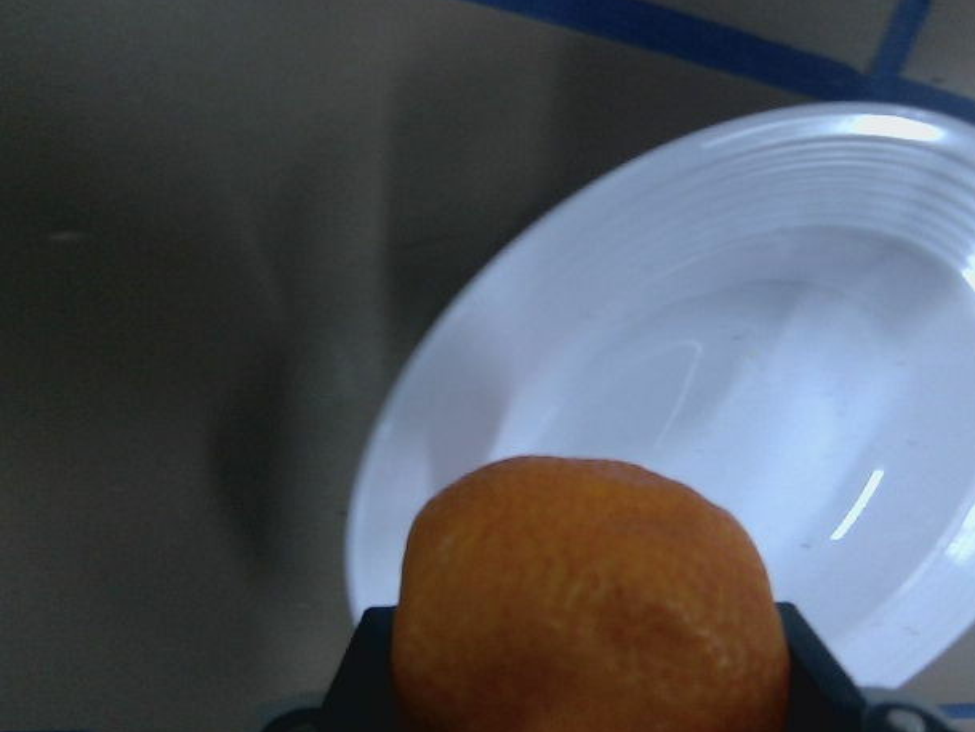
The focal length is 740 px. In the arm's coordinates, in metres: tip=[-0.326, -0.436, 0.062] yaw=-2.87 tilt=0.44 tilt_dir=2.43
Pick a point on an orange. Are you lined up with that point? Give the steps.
Orange: pixel (588, 607)
Going straight down, the gripper lands at: (495, 454)
Offset right in the picture ≈ -0.009 m (measured parallel to the ground, though from here the point appears right of the landing spot)
Offset up in the picture ≈ 0.041 m (measured parallel to the ground, though from here the point appears below the landing spot)
Picture right, in the arm's axes = (cos(yaw), sin(yaw)) = (cos(-2.87), sin(-2.87)) = (-0.963, -0.268)
Picture up, in the arm's axes = (-sin(yaw), cos(yaw)) = (0.268, -0.963)
Move = offset right × picture right + offset up × picture up = -0.009 × (-0.963, -0.268) + 0.041 × (0.268, -0.963) = (0.020, -0.037) m
New position = tip + move = (-0.326, -0.436) + (0.020, -0.037) = (-0.306, -0.473) m
Distance to move = √(0.020² + (-0.037)²) = 0.042 m
Lined up (within 0.02 m)? 0.042 ≥ 0.02, so no
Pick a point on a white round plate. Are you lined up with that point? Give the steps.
White round plate: pixel (770, 316)
Going straight down, the gripper lands at: (495, 454)
Offset right in the picture ≈ 0.079 m
Offset up in the picture ≈ 0.041 m
Picture right, in the arm's axes = (cos(yaw), sin(yaw)) = (cos(-2.87), sin(-2.87)) = (-0.963, -0.268)
Picture up, in the arm's axes = (-sin(yaw), cos(yaw)) = (0.268, -0.963)
Move = offset right × picture right + offset up × picture up = 0.079 × (-0.963, -0.268) + 0.041 × (0.268, -0.963) = (-0.065, -0.061) m
New position = tip + move = (-0.326, -0.436) + (-0.065, -0.061) = (-0.391, -0.497) m
Distance to move = √((-0.065)² + (-0.061)²) = 0.089 m
Lined up (within 0.02 m)? 0.089 ≥ 0.02, so no
